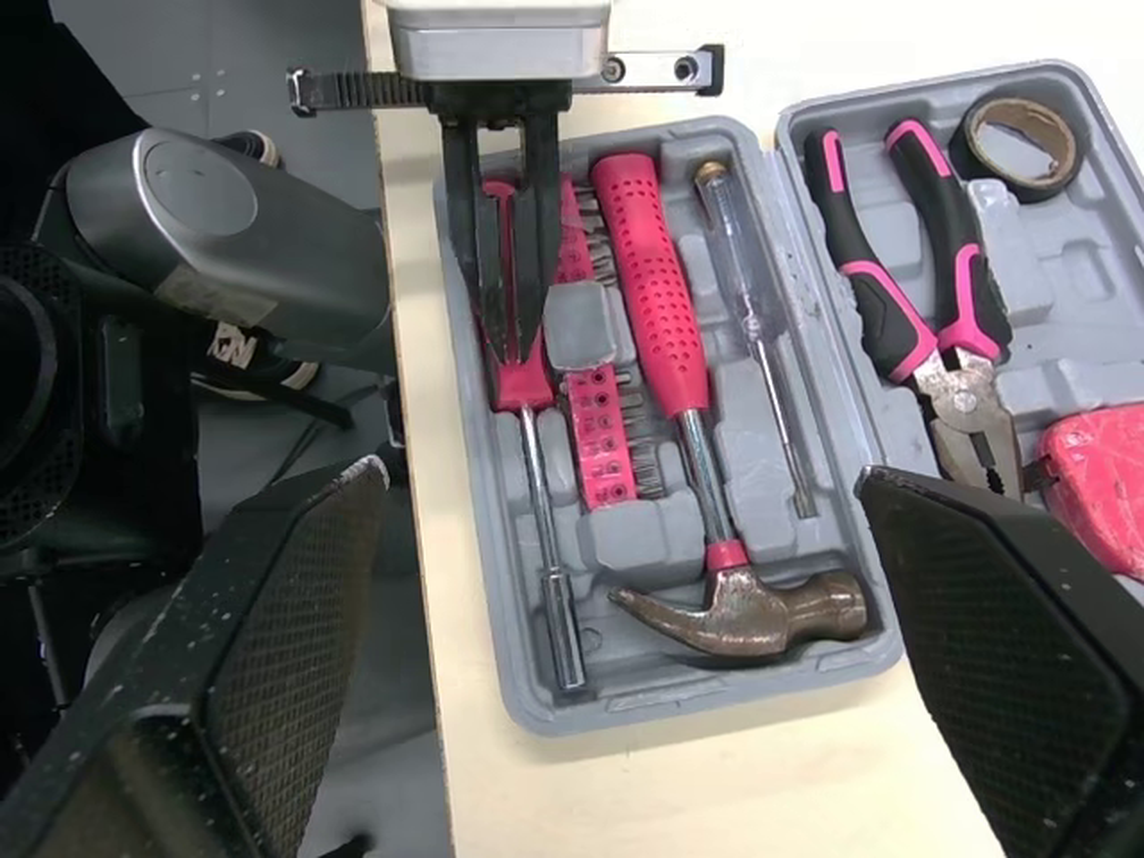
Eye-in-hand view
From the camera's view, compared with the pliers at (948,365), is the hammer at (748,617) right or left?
left

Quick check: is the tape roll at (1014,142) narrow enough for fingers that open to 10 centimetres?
yes

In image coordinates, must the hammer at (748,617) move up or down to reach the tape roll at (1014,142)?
up

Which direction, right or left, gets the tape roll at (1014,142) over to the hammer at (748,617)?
left

